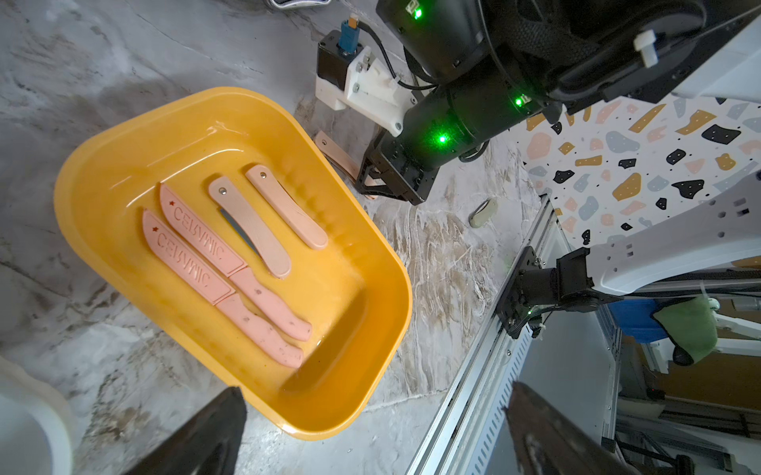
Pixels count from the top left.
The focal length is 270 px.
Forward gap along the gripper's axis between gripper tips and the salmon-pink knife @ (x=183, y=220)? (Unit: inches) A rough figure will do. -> The approach-axis offset between the TCP and the salmon-pink knife @ (x=183, y=220) is 5 in.
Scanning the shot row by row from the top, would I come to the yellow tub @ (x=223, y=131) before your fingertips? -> Yes.
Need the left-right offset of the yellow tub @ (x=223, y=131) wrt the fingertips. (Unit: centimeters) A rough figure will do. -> To line the gripper up with the yellow tub @ (x=223, y=131), it needs to move 13 cm left.
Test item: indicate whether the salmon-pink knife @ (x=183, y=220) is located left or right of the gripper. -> With the gripper as reference, the salmon-pink knife @ (x=183, y=220) sits to the left.
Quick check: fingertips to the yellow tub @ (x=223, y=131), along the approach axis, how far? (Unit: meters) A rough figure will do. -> Along the tool axis, the yellow tub @ (x=223, y=131) sits beyond the tool tip by 0.18 m.
